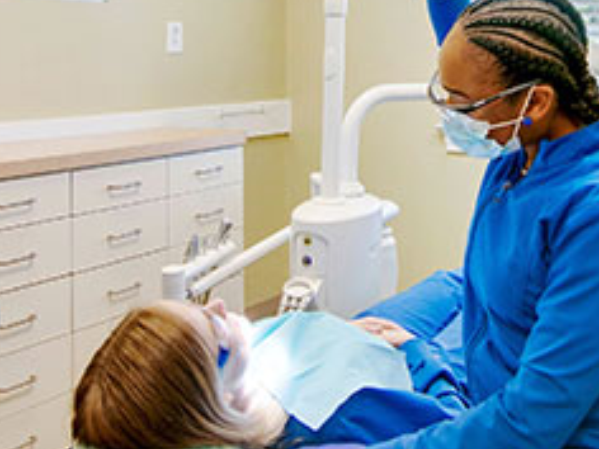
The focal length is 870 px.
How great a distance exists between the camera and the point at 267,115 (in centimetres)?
369

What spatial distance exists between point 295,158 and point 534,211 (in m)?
2.82

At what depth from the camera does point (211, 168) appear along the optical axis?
2819 millimetres

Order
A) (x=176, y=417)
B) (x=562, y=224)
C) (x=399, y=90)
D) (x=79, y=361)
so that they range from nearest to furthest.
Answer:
(x=562, y=224) → (x=176, y=417) → (x=399, y=90) → (x=79, y=361)

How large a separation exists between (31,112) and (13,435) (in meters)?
1.00

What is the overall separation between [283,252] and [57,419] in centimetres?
163

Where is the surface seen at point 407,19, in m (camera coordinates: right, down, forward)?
(0.43, -0.81, 3.41)

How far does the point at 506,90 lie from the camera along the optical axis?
106 cm

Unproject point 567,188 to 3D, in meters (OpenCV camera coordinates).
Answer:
(0.32, -0.04, 1.00)

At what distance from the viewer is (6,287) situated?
223cm

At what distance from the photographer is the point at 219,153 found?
9.35 feet

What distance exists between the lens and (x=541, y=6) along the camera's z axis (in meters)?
1.07

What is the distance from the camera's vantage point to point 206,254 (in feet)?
6.12

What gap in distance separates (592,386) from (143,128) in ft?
7.96

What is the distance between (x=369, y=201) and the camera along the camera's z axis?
209 cm

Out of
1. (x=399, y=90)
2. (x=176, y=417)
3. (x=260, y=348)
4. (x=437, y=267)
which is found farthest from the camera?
(x=437, y=267)

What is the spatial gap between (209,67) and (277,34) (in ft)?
1.54

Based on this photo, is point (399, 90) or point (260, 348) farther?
point (399, 90)

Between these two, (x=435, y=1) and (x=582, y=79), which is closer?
(x=582, y=79)

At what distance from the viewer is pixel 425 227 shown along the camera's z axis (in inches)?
136

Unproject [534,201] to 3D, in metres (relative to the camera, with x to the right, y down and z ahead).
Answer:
(0.29, -0.03, 1.04)

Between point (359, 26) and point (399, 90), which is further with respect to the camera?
point (359, 26)

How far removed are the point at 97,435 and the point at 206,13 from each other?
8.01ft
